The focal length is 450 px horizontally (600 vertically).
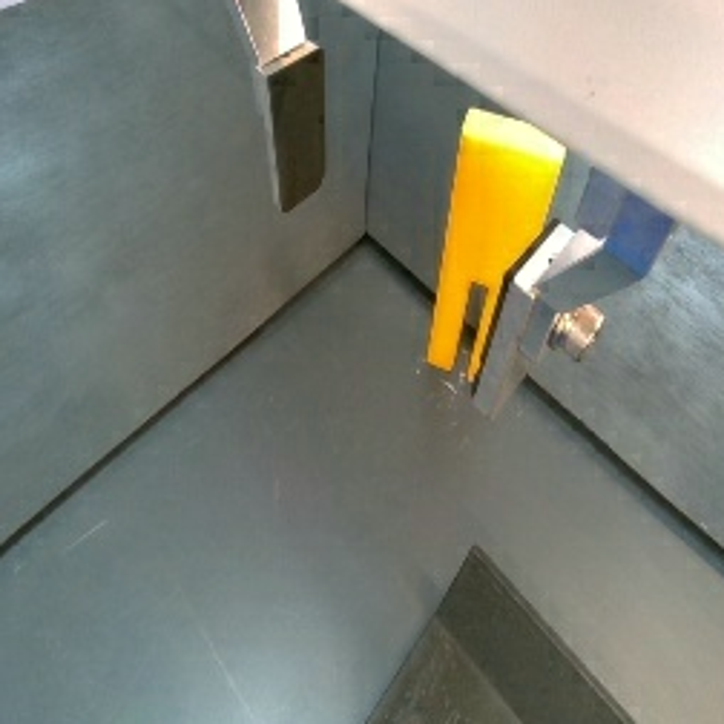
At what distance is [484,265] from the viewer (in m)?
0.281

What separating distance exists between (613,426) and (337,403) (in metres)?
0.193

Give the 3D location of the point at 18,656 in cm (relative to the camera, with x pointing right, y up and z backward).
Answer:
(-19.6, -12.7, -25.2)

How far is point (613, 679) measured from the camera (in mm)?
253

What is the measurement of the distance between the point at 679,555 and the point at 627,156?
0.298m

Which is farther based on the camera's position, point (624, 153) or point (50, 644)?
point (50, 644)

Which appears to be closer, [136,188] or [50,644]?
[50,644]

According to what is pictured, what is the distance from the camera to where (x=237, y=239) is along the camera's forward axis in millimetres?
347

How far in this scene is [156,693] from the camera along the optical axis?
0.804ft

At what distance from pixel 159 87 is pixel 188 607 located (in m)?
0.264

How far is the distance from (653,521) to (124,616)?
33.8cm

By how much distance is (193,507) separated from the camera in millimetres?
296

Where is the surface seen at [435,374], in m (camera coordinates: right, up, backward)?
(0.057, -0.008, -0.350)

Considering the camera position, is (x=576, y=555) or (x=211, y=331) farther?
(x=211, y=331)

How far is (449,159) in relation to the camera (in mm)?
373

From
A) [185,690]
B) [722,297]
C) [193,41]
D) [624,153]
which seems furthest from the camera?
[193,41]

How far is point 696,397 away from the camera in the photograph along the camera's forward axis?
28.7cm

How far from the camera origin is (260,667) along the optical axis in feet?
0.828

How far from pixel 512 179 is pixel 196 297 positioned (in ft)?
0.741

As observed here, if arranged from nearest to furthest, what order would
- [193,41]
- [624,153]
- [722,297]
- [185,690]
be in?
[624,153], [185,690], [722,297], [193,41]

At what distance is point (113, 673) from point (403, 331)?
0.853 ft

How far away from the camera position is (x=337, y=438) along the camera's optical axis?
1.058 ft

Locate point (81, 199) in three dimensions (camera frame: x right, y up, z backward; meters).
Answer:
(-0.184, 0.080, -0.291)
